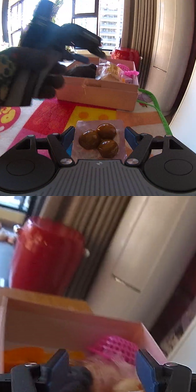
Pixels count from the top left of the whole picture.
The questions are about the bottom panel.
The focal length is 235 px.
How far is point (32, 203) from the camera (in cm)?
130.7
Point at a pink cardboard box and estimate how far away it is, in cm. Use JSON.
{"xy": [68, 319], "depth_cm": 27.8}
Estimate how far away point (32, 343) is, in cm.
27.0
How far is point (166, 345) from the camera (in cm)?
106.1
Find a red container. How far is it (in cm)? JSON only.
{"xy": [46, 257], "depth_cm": 79.2}
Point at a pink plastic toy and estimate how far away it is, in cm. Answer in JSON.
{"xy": [112, 346], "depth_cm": 27.6}
